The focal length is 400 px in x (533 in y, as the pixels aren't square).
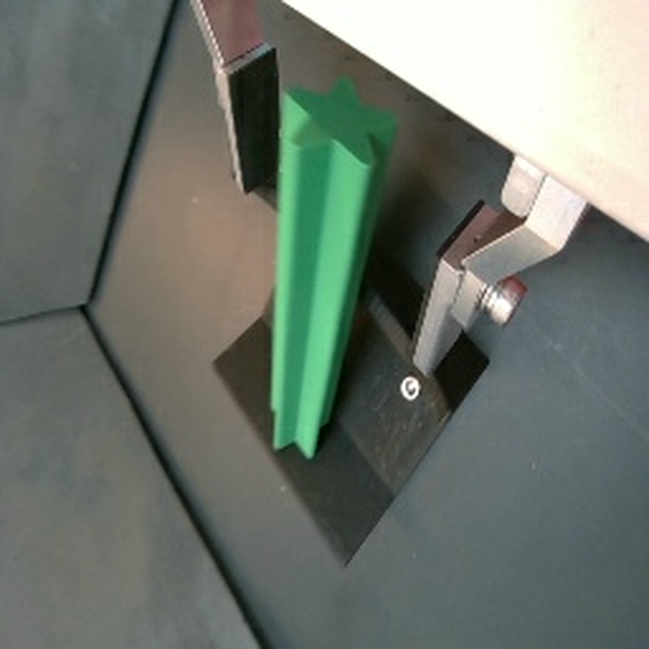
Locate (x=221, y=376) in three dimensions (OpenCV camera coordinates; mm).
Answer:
(-59, 24, 246)

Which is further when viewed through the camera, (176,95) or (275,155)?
(176,95)

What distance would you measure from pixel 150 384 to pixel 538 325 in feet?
0.98

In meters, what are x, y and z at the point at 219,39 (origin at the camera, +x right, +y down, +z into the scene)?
(-0.033, -0.073, 0.134)

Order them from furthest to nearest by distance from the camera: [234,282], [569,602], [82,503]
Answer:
1. [82,503]
2. [234,282]
3. [569,602]

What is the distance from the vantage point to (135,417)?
35.1 centimetres

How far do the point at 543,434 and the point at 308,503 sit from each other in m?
0.12

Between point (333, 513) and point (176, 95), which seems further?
point (176, 95)

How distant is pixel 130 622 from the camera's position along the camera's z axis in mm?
294

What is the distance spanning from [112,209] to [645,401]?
0.38 metres

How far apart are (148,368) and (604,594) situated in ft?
1.09

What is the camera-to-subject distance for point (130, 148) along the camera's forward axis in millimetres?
331

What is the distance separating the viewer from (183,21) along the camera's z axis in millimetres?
287

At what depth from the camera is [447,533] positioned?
215 mm

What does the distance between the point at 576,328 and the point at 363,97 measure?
0.455 ft

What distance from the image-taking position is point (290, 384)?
0.19m

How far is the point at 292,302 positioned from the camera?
0.492ft

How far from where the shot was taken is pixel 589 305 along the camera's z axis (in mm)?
172

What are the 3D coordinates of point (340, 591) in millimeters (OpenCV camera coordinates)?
(15, 131, 256)

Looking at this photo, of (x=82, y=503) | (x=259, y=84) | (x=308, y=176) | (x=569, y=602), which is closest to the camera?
(x=308, y=176)

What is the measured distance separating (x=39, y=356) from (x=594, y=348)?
43.6 centimetres

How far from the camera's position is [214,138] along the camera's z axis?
0.922 ft

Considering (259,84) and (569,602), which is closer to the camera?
(259,84)
